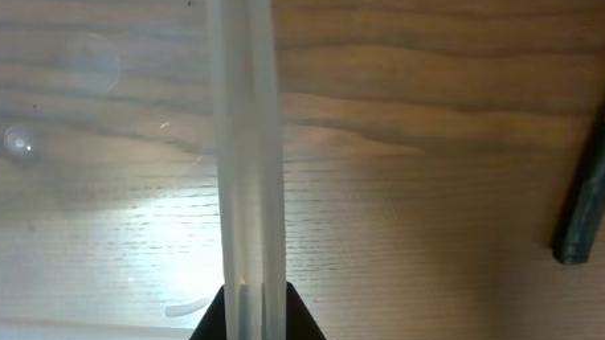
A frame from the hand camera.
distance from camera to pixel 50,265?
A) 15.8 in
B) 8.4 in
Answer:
B) 8.4 in
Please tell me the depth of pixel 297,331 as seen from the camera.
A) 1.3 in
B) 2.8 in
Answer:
B) 2.8 in
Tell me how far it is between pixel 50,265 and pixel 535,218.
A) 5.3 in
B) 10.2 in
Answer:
B) 10.2 in
